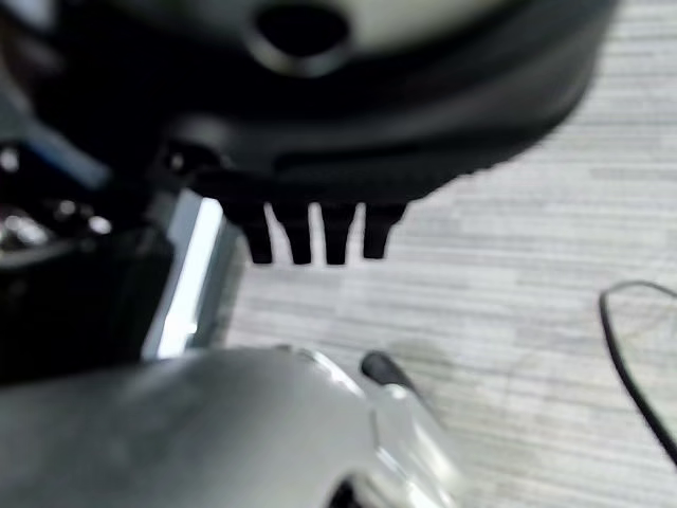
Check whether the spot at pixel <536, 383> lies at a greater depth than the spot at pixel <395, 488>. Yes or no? Yes
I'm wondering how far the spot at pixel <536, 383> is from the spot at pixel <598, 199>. About 34 cm
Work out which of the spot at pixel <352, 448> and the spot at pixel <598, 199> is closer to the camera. The spot at pixel <352, 448>
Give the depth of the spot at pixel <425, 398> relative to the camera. About 56 cm
